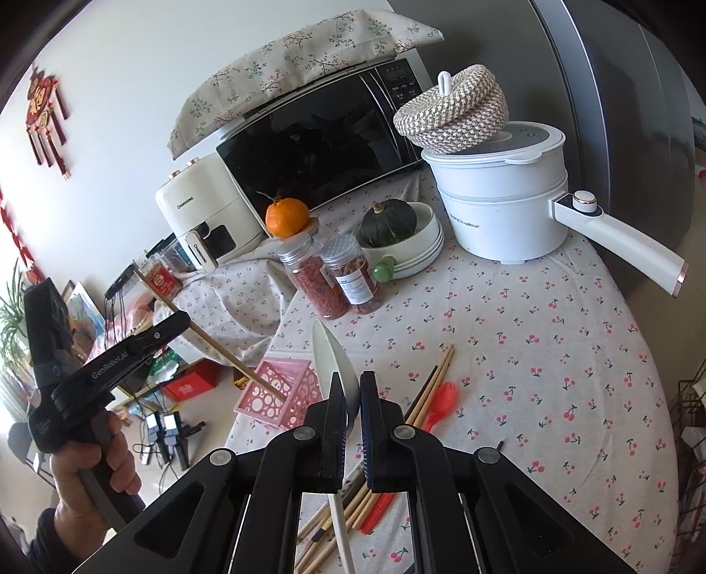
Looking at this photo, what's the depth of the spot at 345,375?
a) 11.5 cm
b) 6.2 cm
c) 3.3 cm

a)

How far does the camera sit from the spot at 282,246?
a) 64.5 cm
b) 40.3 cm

b)

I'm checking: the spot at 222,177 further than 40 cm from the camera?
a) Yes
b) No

a)

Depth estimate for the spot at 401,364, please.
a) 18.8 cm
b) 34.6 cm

b)

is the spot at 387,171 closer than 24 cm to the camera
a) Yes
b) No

b)

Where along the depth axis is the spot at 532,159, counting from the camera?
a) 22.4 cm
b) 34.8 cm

a)

